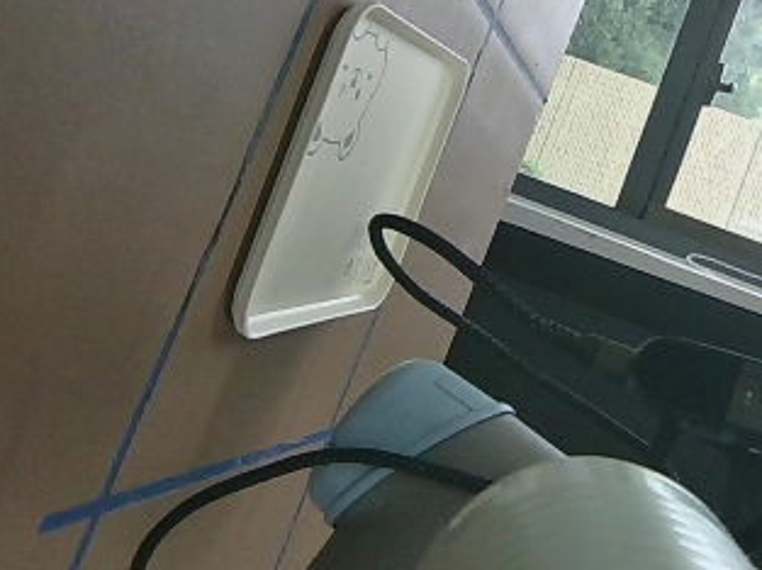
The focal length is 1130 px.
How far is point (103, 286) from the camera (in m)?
0.522
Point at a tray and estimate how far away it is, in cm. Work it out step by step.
Location: (388, 91)
Endpoints: (297, 324), (412, 24)
Apparent size = sqrt((412 - 297)^2 + (324 - 24)^2) = 321 px
Actual size ≈ 22.3 cm
Distance from the camera = focal length * actual size / apparent size = 1130 * 22.3 / 321 = 78.5 cm
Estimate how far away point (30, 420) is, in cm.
50.2
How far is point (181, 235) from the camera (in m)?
0.581
